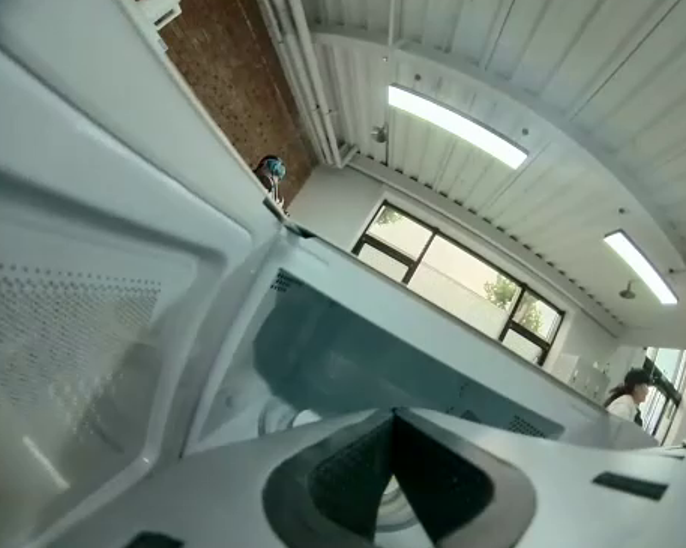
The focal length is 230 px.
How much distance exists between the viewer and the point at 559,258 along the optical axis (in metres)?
2.125

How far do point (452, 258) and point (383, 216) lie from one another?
1.171 meters

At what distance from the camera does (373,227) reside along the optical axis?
3260 mm

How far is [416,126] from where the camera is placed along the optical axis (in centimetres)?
206.7

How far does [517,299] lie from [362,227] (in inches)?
96.56

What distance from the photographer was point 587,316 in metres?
2.124

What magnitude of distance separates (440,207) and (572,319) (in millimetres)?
2550

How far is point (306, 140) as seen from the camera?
9.266ft

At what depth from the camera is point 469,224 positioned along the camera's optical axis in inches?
105.33

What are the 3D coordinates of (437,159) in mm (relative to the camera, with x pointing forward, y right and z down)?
(2310, 1016, -1325)

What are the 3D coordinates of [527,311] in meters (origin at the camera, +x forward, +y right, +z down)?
(2.560, 2.633, 0.498)

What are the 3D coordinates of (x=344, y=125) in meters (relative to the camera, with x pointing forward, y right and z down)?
(2.734, -0.042, -1.922)

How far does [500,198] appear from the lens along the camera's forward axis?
7.015 ft

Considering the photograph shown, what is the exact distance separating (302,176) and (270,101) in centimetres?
118.0

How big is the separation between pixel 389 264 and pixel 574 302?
2843mm

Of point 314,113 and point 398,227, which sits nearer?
point 314,113

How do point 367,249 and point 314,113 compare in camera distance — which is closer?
point 314,113

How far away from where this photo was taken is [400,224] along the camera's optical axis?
10.484ft

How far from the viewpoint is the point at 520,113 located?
108.1 cm

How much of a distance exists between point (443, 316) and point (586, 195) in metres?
2.393

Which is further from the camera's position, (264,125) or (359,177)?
(359,177)
